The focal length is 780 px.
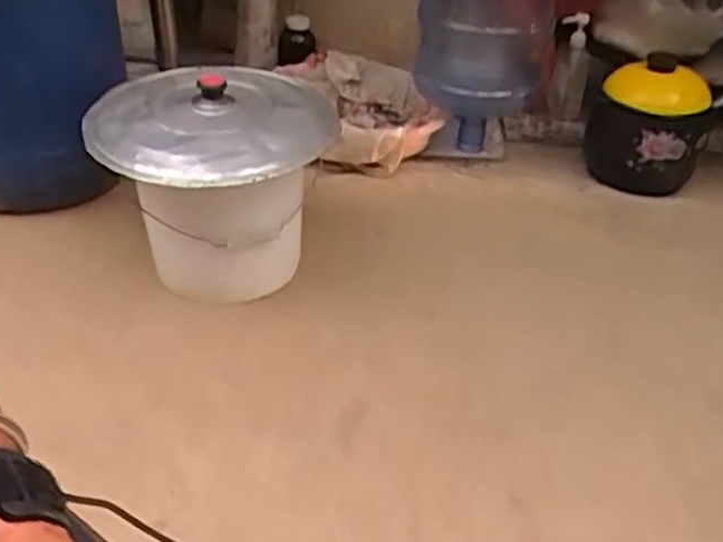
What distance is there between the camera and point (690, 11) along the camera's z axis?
155.6 centimetres

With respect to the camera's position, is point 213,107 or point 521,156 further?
point 521,156

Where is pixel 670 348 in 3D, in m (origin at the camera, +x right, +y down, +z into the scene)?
(0.504, 0.127, 1.264)

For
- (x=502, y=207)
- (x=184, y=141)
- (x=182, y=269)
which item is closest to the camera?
(x=184, y=141)

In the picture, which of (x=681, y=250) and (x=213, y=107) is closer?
(x=213, y=107)

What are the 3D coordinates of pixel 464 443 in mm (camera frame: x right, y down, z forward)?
(139, 232, 1048)

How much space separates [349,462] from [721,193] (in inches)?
37.60

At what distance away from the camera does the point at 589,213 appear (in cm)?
143.5

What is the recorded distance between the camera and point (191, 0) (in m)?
1.921

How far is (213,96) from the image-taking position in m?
1.132

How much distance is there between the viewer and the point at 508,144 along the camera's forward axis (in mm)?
1693

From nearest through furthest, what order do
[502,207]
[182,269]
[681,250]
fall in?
[182,269]
[681,250]
[502,207]

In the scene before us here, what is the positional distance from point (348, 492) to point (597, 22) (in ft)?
3.977

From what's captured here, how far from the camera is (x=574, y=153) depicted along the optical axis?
158.5 cm

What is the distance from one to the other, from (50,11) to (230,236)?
1.588 feet

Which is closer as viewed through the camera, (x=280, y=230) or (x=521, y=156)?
(x=280, y=230)

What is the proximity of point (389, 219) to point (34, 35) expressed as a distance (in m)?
0.642

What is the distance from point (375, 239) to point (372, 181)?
25.7 centimetres

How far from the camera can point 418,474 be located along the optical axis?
101.7 centimetres

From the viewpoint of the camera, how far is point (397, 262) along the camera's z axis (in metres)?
1.314

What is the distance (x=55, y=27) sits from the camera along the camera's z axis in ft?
4.059

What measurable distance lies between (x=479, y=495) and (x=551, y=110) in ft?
4.122

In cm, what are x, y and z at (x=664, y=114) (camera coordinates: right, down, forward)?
(53.9, -27.9, 137.7)
